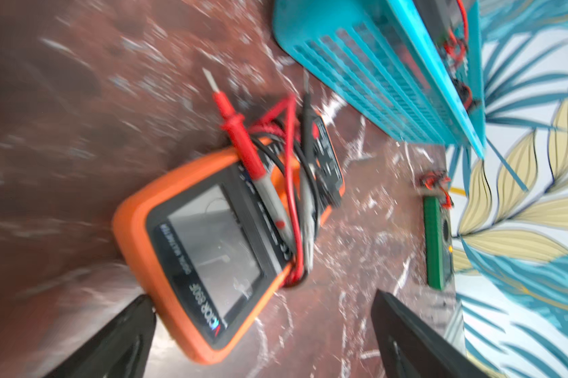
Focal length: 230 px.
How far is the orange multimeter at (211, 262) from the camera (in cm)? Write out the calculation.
Physical span ~ 8.0 cm
Endpoints: (163, 176), (248, 327)
Span in the image = sqrt((248 - 163)**2 + (327 - 176)**2) = 173 px
Depth = focal length * physical span / span in the image = 230 * 8.0 / 173 = 10.6 cm
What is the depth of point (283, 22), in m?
0.182
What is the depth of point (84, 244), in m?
0.109
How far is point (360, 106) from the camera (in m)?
0.275
